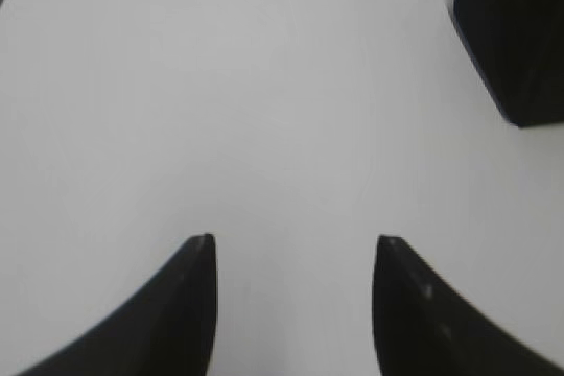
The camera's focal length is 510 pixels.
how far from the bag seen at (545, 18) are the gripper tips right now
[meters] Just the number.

0.326

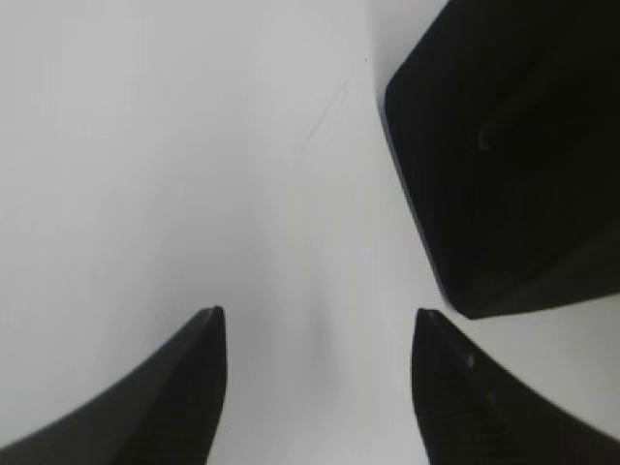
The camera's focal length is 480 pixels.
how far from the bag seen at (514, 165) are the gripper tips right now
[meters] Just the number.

0.124

